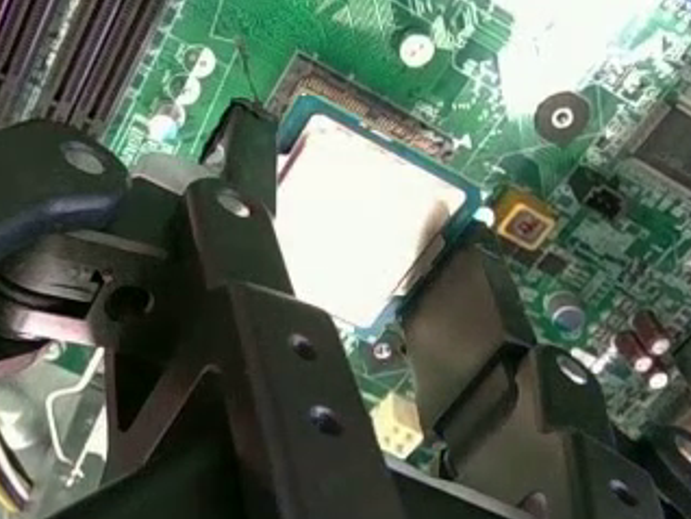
The camera sees the spot at pixel (x=413, y=29) at a depth of 0.185 m.
The distance between the lens and the spot at pixel (x=200, y=252) is 0.099 m.
The z-distance from the camera to the spot at pixel (x=51, y=168) is 0.100 m.
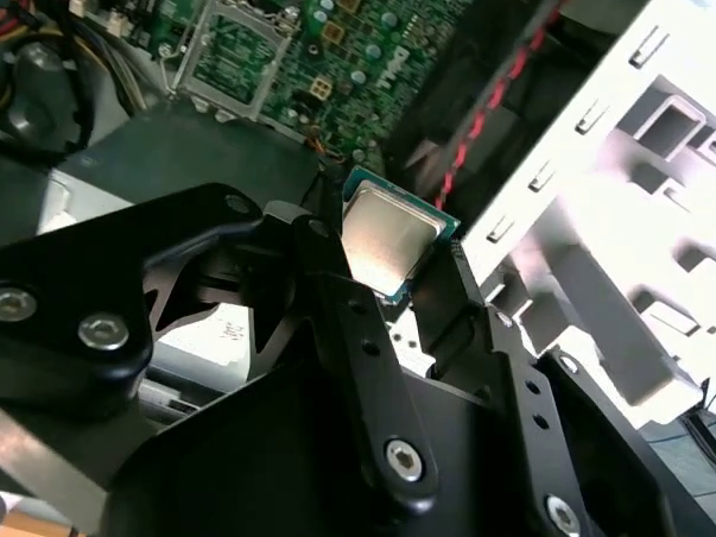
The camera sees the spot at pixel (x=572, y=526) at a depth of 0.067 m.
The distance between the lens and the spot at pixel (x=405, y=26) is 0.269 m.
The z-distance from the camera to the spot at pixel (x=710, y=174) is 0.327 m.
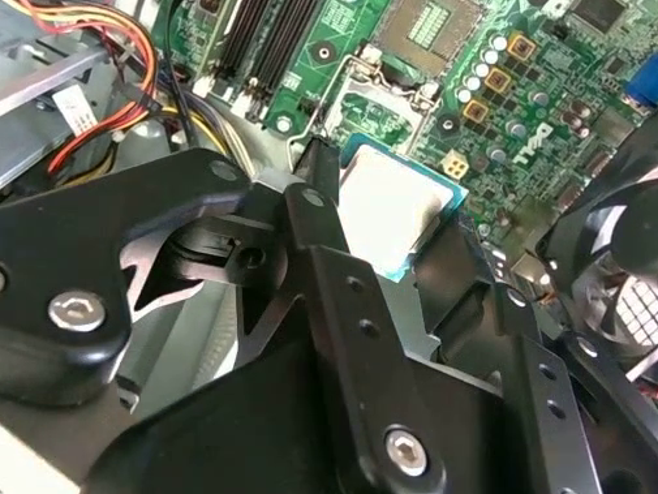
The camera sees the spot at pixel (x=330, y=340) at a depth of 0.075 m.
The distance between the lens and the spot at pixel (x=43, y=389) is 0.063 m.
The z-distance from the camera to the spot at pixel (x=648, y=196) is 0.195 m.
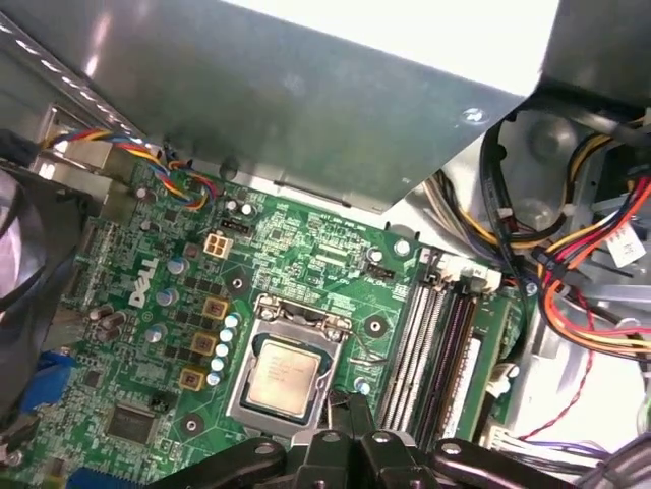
The camera sees the spot at pixel (x=75, y=106) at a depth of 0.179 m.
The distance between the lens and the spot at pixel (x=295, y=257) is 0.214 m.
The z-distance from the camera to the spot at pixel (x=350, y=314) is 0.213 m.
